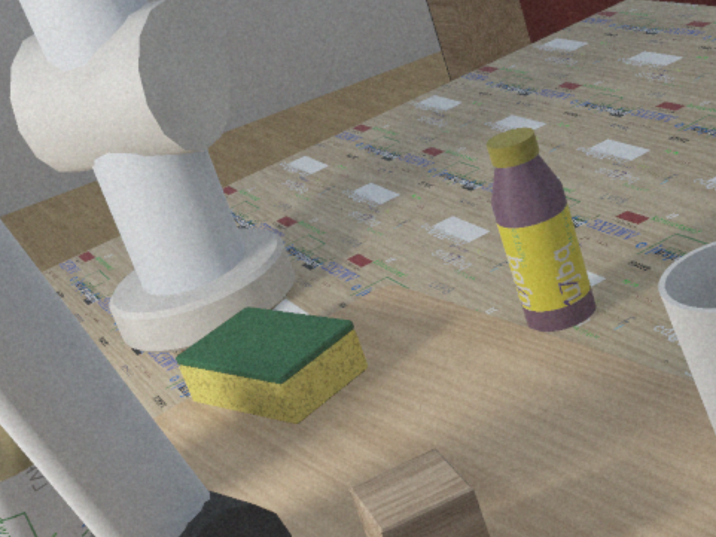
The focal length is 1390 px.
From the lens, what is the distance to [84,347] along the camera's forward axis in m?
0.507

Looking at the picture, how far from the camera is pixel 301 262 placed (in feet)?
3.663

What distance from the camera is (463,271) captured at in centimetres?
100.1

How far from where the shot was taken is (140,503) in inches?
20.70

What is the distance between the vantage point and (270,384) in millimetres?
864

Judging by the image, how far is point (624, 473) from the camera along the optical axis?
0.710m
